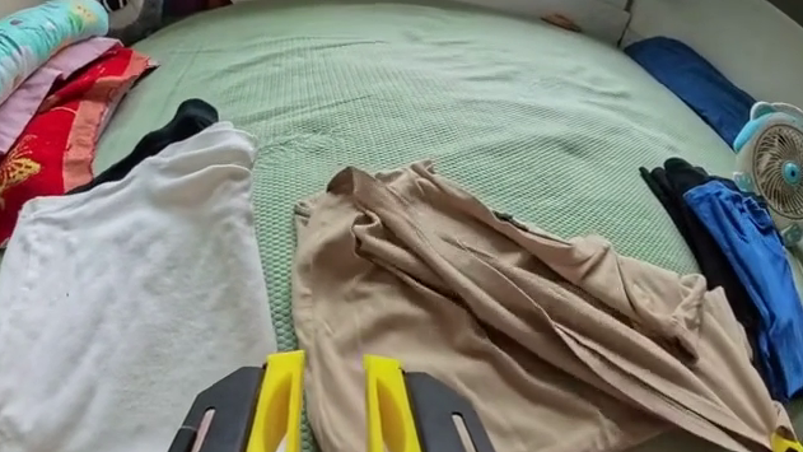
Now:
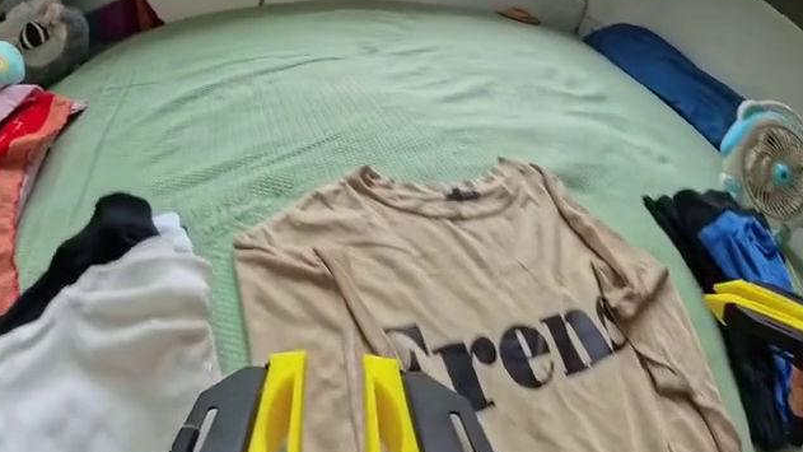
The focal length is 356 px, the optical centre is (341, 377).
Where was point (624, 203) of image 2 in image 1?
[619, 170]
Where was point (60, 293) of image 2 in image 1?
[141, 161]
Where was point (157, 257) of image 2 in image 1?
[223, 130]
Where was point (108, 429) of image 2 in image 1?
[163, 239]
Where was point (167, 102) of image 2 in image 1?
[231, 65]
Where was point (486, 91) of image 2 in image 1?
[509, 77]
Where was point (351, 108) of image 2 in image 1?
[386, 79]
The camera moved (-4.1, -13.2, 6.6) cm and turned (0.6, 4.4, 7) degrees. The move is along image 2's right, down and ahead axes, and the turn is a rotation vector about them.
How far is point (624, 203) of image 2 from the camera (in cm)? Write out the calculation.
Match in image 1: (619, 170)
Lens distortion: too large to triangulate
Depth by eye ≈ 40.0 cm
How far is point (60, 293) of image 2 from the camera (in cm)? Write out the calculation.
Match in image 1: (141, 161)
Lens distortion: too large to triangulate
Depth by eye ≈ 22.0 cm
